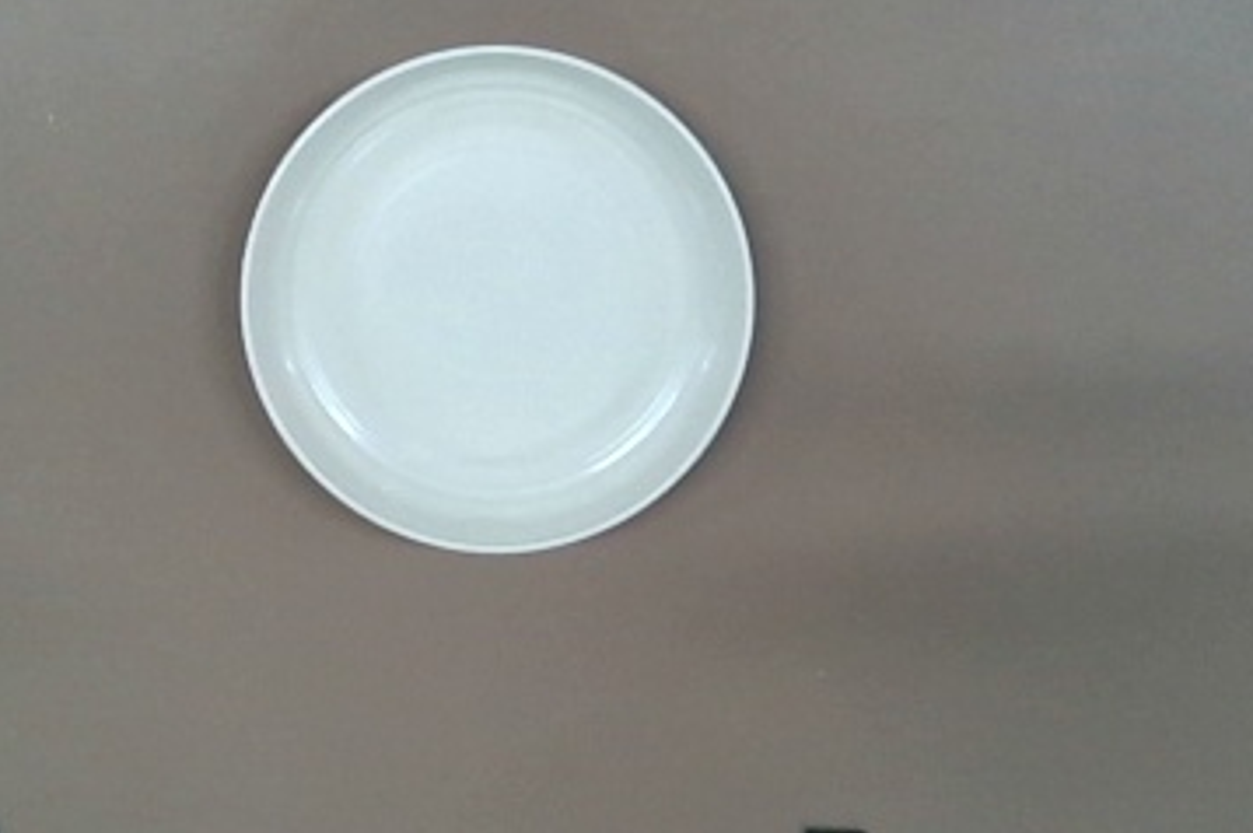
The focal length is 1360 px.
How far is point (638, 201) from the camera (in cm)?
53.3
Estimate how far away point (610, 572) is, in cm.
57.0
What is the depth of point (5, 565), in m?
0.57
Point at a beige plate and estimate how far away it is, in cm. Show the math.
Location: (495, 295)
Opposite edges: (239, 301), (754, 301)
Size in the image = 754 - 239 = 515 px
Physical size: about 19.9 cm
Distance = focal length * physical size / size in the image = 1360 * 19.9 / 515 = 52.6 cm
